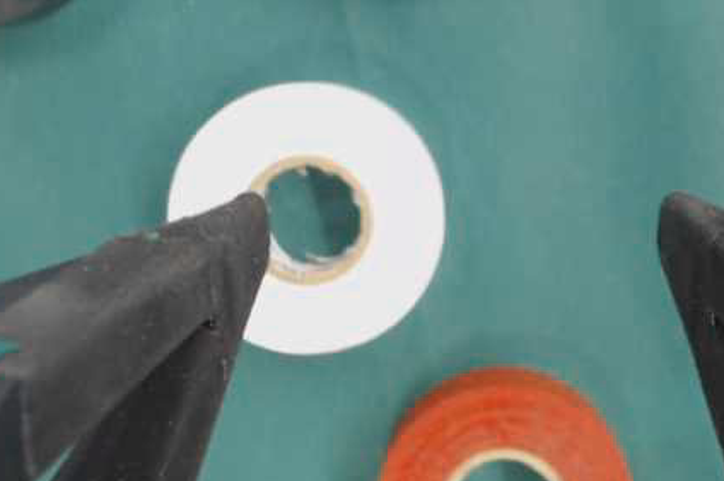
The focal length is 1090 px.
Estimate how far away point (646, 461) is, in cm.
33.2
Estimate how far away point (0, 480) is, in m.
0.09
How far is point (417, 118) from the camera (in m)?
0.32
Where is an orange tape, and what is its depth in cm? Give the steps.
Position in the image: (487, 415)
Edges: (386, 459), (624, 459)
Size in the image = 624 - 386 = 238 px
Actual size ≈ 6.8 cm
Distance from the camera = focal length · actual size / size in the image = 1090 · 6.8 / 238 = 31.1 cm
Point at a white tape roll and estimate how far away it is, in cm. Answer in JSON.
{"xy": [320, 307], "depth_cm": 30.7}
